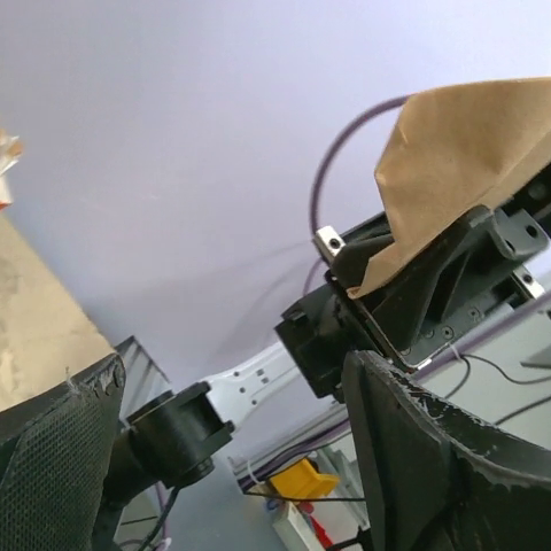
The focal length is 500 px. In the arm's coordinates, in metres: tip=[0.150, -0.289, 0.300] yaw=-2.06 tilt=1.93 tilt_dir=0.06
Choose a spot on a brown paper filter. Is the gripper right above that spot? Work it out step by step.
Brown paper filter: pixel (459, 155)
Where the gripper would land: (243, 363)
Gap right in the picture ≈ -0.010 m (measured parallel to the ground, though from here the point appears right of the landing spot)
Gap up in the picture ≈ 0.021 m
Picture right, in the arm's axes = (cos(yaw), sin(yaw)) = (cos(-2.06), sin(-2.06)) = (-0.470, -0.883)
Picture up, in the arm's axes = (-sin(yaw), cos(yaw)) = (0.883, -0.470)
Move = gap right × picture right + gap up × picture up = -0.010 × (-0.470, -0.883) + 0.021 × (0.883, -0.470) = (0.023, -0.001) m
New position = tip + move = (0.150, -0.289) + (0.023, -0.001) = (0.173, -0.290) m
Length of the move = √(0.023² + (-0.001)²) = 0.023 m
Lined up (within 0.02 m)? 0.023 ≥ 0.02, so no
